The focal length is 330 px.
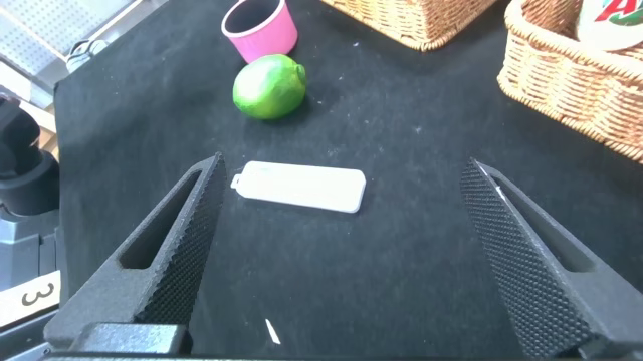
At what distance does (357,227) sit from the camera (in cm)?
27.2

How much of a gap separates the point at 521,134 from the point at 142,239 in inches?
10.87

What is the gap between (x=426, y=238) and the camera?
0.811 ft

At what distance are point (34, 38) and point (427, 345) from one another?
2.989m

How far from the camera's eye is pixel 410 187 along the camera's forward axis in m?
0.273

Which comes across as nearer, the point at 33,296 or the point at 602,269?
the point at 602,269

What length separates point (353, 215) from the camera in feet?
0.917

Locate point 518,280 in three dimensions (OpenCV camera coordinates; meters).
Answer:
(0.056, 0.027, 0.090)

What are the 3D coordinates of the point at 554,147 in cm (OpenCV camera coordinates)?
(17.8, -2.7, 24.4)

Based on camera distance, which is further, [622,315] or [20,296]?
[20,296]

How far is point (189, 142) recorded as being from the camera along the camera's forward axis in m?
0.408

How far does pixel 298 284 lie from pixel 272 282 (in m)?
0.024

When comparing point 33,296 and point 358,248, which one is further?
point 33,296

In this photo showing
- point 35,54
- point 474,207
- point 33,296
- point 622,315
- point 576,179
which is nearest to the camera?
point 622,315

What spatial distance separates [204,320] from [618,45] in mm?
402

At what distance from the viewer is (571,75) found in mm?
217

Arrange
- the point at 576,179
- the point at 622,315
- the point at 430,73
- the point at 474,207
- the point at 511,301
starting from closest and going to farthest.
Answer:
the point at 622,315, the point at 511,301, the point at 474,207, the point at 576,179, the point at 430,73

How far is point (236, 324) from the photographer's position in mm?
267

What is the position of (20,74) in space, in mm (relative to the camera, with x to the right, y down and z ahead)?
(-2049, -751, 2218)

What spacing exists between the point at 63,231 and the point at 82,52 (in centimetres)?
185.8

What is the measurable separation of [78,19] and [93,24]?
85 mm

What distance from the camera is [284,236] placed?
0.294 meters

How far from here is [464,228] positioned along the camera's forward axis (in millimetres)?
240
